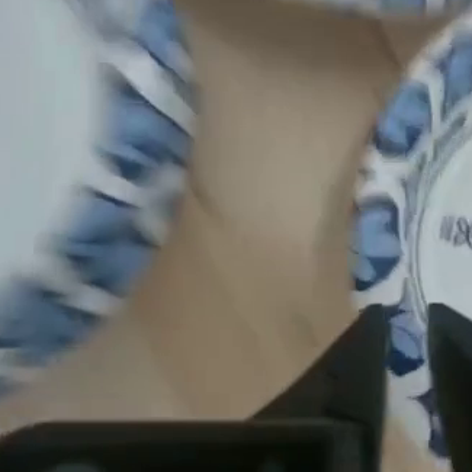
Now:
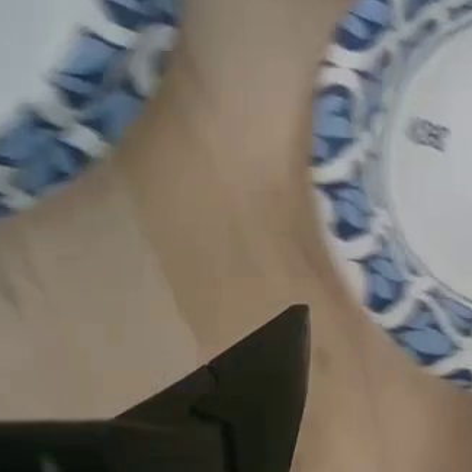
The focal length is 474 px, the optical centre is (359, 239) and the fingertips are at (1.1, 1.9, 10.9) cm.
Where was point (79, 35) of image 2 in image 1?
[81, 196]
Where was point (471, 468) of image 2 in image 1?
out of view
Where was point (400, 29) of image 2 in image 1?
[435, 131]
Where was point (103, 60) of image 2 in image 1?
[111, 219]
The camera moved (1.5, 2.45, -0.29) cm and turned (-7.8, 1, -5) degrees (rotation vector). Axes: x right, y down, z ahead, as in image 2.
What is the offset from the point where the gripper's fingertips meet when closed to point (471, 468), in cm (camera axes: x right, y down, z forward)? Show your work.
In image 1: out of view, so can't triangulate
Depth by eye ≈ 22.1 cm
Right of the camera = (x - centre x) * depth / focal length = (471 - 359) * 22.1 / 474 = 5.2 cm
Down from the camera = (y - centre y) * depth / focal length = (468 - 239) * 22.1 / 474 = 10.7 cm
From the fingertips = (right, down, depth) - fingertips = (5.2, 10.7, 22.1) - (1.1, 1.9, 10.9) = (4.1, 8.8, 11.2) cm
Between the fingers? no
